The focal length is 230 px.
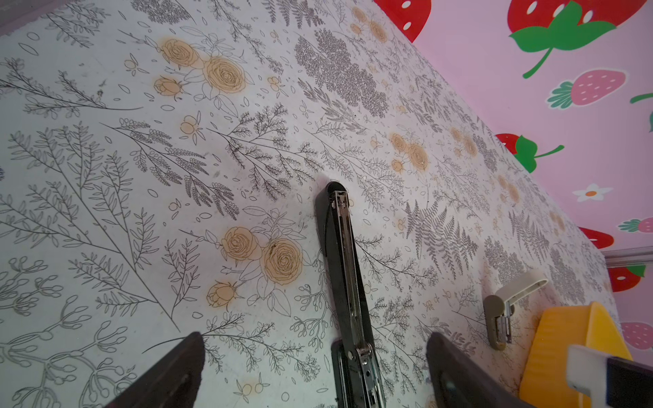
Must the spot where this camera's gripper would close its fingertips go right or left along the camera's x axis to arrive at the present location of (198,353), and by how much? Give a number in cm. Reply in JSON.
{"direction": "left", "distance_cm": 4.5}

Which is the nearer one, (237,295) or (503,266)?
(237,295)

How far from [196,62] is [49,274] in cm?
19.5

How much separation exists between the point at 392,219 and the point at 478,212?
21.1cm

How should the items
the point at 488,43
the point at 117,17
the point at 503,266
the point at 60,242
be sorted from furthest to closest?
the point at 488,43 → the point at 503,266 → the point at 117,17 → the point at 60,242

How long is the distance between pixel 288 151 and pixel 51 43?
0.191 m

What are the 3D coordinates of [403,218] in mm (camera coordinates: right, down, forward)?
(113, 6, 299)

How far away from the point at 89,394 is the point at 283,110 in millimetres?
257

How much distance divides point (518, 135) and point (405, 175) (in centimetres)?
42.1

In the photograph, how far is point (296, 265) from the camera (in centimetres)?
21.3

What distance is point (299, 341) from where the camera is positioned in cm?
19.7

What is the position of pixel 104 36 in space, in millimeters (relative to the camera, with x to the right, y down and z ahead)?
(-176, -137, 188)

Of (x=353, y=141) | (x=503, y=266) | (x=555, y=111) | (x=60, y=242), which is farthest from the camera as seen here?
(x=555, y=111)

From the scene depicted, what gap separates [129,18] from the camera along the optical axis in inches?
7.95

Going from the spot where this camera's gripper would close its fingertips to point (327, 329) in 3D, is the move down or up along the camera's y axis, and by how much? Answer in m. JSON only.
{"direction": "down", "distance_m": 0.049}

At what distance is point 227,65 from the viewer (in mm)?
236

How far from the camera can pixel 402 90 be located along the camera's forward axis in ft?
1.257

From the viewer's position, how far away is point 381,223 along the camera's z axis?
0.279 metres

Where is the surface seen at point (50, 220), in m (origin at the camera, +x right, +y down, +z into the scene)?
(-0.169, 0.003, 0.145)

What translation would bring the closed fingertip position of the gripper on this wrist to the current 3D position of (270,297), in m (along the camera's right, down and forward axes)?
(-0.039, 0.016, 0.101)

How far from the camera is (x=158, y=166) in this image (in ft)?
0.595

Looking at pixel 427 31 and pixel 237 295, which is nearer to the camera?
pixel 237 295

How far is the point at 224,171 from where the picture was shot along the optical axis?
20.5cm

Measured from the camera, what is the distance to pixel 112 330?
144 mm

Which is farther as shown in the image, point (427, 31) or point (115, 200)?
point (427, 31)

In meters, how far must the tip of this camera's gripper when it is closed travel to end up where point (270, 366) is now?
0.113

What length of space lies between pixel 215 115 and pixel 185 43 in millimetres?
75
